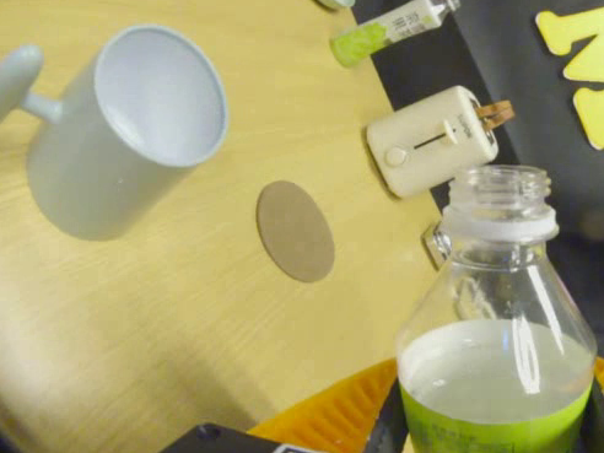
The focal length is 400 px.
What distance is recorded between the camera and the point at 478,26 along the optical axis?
2.032 feet

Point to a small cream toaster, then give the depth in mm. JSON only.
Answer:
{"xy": [432, 141], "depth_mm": 480}

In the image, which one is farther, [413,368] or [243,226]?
[243,226]

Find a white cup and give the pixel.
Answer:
(117, 131)

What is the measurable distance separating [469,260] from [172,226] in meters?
0.218

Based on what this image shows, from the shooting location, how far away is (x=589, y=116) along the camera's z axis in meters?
0.564

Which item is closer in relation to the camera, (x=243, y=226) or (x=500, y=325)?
(x=500, y=325)

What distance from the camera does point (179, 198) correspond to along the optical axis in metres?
0.280

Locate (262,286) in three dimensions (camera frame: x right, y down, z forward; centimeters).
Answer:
(-3.5, 5.2, 31.1)

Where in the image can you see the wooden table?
[112, 340]

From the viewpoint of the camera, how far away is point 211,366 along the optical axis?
0.237m

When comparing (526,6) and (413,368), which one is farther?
(526,6)

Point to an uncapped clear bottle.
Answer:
[494,365]

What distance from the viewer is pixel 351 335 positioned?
360mm

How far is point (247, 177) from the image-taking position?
0.350m

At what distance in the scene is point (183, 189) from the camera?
0.938ft

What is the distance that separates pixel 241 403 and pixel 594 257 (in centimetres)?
75.6

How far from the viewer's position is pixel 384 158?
0.510m

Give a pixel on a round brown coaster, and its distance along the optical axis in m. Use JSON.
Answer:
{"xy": [295, 231], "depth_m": 0.369}

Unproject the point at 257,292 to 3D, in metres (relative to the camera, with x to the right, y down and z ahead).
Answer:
(-0.038, 0.057, 0.305)

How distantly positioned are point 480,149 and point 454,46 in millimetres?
353
